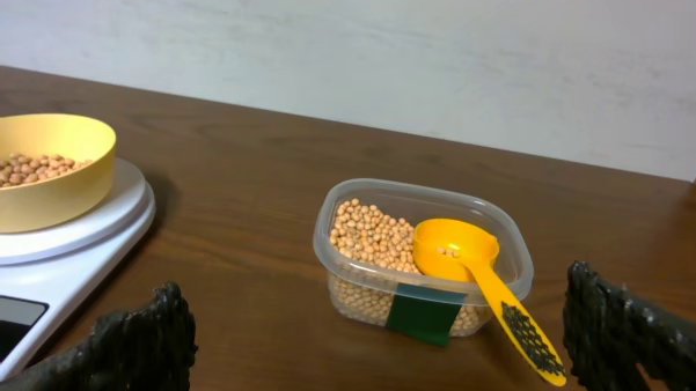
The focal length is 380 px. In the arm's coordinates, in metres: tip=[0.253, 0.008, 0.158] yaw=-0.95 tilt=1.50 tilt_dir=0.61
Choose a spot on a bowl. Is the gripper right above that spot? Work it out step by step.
Bowl: at (48, 201)
Where the gripper would land: below the picture
Error right in the picture ≈ -0.206 m
Error up in the picture ≈ 0.147 m
Picture right, in the arm's axes = (cos(yaw), sin(yaw)) = (cos(-0.95), sin(-0.95)) = (0.582, -0.813)
Picture up, in the arm's axes = (-sin(yaw), cos(yaw)) = (0.813, 0.582)
Move = error right × picture right + error up × picture up = -0.206 × (0.582, -0.813) + 0.147 × (0.813, 0.582) = (0.000, 0.253) m
Target = tip + move = (0.253, 0.008) + (0.000, 0.253) = (0.253, 0.261) m
Distance to move = √(0.000² + 0.253²) = 0.253 m
Lined up (within 0.02 m)? 0.253 ≥ 0.02, so no
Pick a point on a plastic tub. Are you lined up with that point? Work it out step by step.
Plastic tub: at (364, 282)
Where the gripper would land: below the picture
Error right in the picture ≈ 0.013 m
Error up in the picture ≈ 0.115 m
Picture right, in the arm's axes = (cos(yaw), sin(yaw)) = (cos(-0.95), sin(-0.95)) = (0.582, -0.813)
Picture up, in the arm's axes = (-sin(yaw), cos(yaw)) = (0.813, 0.582)
Move = error right × picture right + error up × picture up = 0.013 × (0.582, -0.813) + 0.115 × (0.813, 0.582) = (0.101, 0.056) m
Target = tip + move = (0.253, 0.008) + (0.101, 0.056) = (0.354, 0.064) m
Distance to move = √(0.101² + 0.056²) = 0.115 m
Lined up (within 0.02 m)? 0.115 ≥ 0.02, so no
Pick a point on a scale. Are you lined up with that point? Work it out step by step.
Scale: at (58, 259)
Where the gripper would land: below the picture
Error right in the picture ≈ -0.203 m
Error up in the picture ≈ 0.139 m
Picture right, in the arm's axes = (cos(yaw), sin(yaw)) = (cos(-0.95), sin(-0.95)) = (0.582, -0.813)
Picture up, in the arm's axes = (-sin(yaw), cos(yaw)) = (0.813, 0.582)
Move = error right × picture right + error up × picture up = -0.203 × (0.582, -0.813) + 0.139 × (0.813, 0.582) = (-0.005, 0.246) m
Target = tip + move = (0.253, 0.008) + (-0.005, 0.246) = (0.248, 0.254) m
Distance to move = √((-0.005)² + 0.246²) = 0.246 m
Lined up (within 0.02 m)? 0.246 ≥ 0.02, so no
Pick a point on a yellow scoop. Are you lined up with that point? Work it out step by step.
Yellow scoop: at (459, 238)
Where the gripper would land: below the picture
Error right in the picture ≈ 0.092 m
Error up in the picture ≈ 0.180 m
Picture right, in the arm's axes = (cos(yaw), sin(yaw)) = (cos(-0.95), sin(-0.95)) = (0.582, -0.813)
Picture up, in the arm's axes = (-sin(yaw), cos(yaw)) = (0.813, 0.582)
Move = error right × picture right + error up × picture up = 0.092 × (0.582, -0.813) + 0.180 × (0.813, 0.582) = (0.200, 0.030) m
Target = tip + move = (0.253, 0.008) + (0.200, 0.030) = (0.453, 0.038) m
Distance to move = √(0.200² + 0.030²) = 0.202 m
Lined up (within 0.02 m)? 0.202 ≥ 0.02, so no
